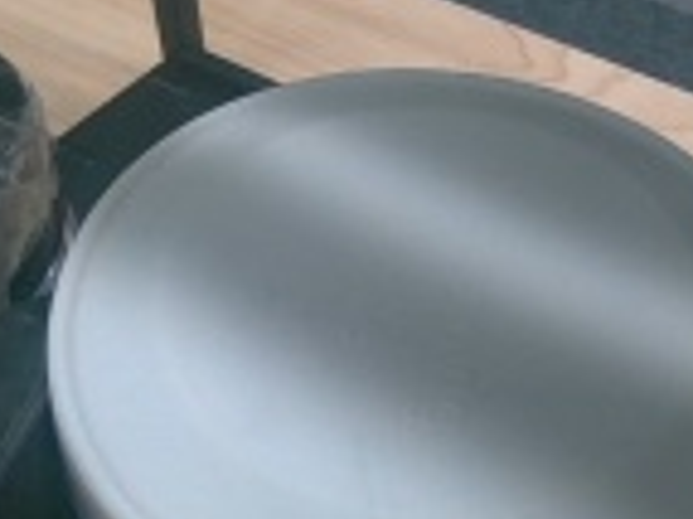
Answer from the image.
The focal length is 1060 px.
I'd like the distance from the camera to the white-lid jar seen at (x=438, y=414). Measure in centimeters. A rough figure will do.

Maybe 7 cm.

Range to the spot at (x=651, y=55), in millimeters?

1404 mm.

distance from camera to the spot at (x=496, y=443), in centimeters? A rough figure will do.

It's about 7 cm away.

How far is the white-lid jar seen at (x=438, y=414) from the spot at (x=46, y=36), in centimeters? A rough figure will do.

Best guess: 36 cm.

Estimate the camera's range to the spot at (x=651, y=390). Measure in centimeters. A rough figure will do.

Approximately 8 cm.

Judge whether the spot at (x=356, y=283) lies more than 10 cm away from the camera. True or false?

false

